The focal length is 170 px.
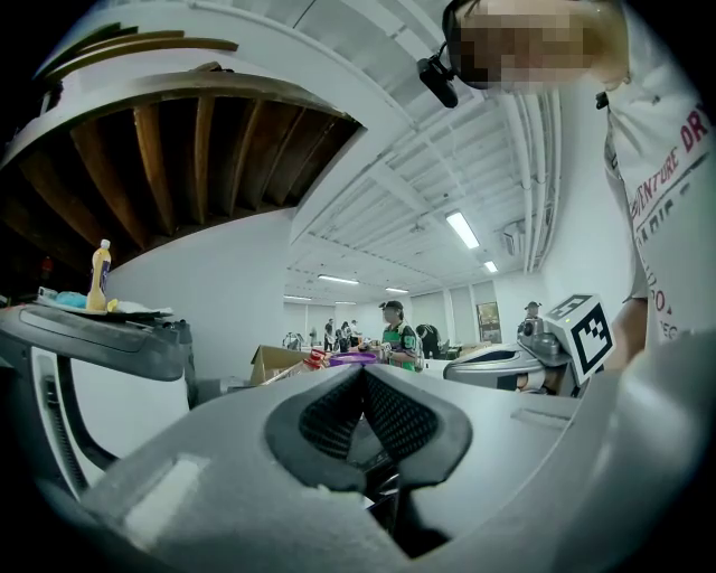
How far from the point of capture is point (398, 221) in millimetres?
2412

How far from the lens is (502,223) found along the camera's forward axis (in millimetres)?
2236

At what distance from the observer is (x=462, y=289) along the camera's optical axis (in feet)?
16.658

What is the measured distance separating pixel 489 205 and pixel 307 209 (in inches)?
95.61

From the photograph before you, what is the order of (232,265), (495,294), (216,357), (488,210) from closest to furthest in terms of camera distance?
(216,357) → (232,265) → (488,210) → (495,294)

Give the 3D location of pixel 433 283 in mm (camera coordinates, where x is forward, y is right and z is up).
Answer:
(4949, 2280, -34)

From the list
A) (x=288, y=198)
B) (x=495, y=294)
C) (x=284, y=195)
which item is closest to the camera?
(x=284, y=195)

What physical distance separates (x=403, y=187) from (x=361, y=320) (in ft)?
14.495

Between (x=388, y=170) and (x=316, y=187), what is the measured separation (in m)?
0.736

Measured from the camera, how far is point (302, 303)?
18.741 ft

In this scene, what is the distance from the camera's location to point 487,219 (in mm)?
2218

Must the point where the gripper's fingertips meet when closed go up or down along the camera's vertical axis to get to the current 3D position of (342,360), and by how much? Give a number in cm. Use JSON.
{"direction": "down", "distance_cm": 18.6}

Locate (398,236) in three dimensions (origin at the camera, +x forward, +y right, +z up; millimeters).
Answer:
(2797, 676, 788)

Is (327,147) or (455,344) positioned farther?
(455,344)

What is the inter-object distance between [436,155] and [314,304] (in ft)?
17.267

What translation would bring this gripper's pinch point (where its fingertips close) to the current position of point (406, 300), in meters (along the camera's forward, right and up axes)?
(5.906, 1.719, -0.600)

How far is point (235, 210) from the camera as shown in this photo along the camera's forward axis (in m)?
1.356

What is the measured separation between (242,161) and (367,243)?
2385 millimetres

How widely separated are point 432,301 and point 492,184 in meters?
4.431

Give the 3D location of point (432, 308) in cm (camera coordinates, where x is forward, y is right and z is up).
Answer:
(542.9, 247.4, -87.3)

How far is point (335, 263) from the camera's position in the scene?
3.930 m

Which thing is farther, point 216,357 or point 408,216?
point 408,216

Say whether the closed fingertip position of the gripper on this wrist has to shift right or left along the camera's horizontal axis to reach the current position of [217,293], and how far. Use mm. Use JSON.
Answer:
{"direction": "left", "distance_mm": 1229}

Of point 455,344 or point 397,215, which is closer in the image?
point 397,215

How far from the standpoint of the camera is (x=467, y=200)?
1.722 m

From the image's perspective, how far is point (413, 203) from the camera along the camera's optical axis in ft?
5.787

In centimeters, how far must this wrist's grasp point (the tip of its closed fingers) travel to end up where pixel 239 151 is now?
126.7
